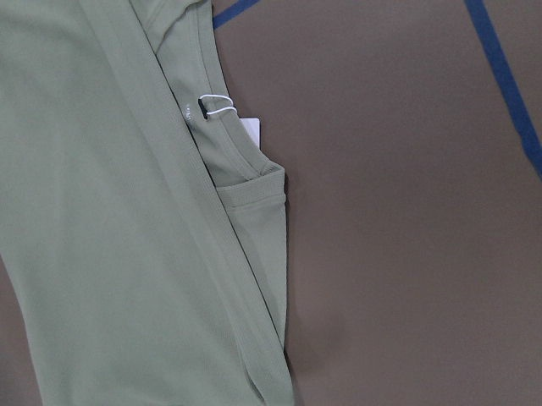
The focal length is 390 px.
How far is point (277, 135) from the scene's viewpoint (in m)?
0.317

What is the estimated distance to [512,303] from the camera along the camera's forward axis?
261mm

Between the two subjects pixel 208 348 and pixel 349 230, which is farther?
pixel 208 348

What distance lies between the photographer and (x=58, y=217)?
410 millimetres

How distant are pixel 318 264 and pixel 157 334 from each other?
0.175 m

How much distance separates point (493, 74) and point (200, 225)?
0.814 ft

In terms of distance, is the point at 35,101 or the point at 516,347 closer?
the point at 516,347

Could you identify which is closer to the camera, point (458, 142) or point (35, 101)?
point (458, 142)

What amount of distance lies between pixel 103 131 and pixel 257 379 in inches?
10.68

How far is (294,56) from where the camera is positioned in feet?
1.009

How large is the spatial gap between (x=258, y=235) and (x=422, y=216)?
0.420 ft

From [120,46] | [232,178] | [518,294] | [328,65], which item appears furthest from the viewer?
[120,46]

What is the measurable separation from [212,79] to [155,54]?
6.3cm

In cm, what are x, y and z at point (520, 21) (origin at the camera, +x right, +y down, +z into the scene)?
(15.9, -11.5, 24.9)

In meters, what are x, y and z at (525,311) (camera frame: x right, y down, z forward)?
(0.168, 0.073, 0.258)

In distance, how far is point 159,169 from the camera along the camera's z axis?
0.357 m

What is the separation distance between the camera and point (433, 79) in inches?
10.66

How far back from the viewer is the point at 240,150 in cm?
32.5

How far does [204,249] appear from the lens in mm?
343

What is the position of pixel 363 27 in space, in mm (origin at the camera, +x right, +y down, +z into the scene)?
(67, -128, 286)

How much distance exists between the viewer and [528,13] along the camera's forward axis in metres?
0.247

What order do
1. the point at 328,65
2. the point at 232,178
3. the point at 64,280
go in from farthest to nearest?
the point at 64,280
the point at 232,178
the point at 328,65

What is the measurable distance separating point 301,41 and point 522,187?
0.189 m
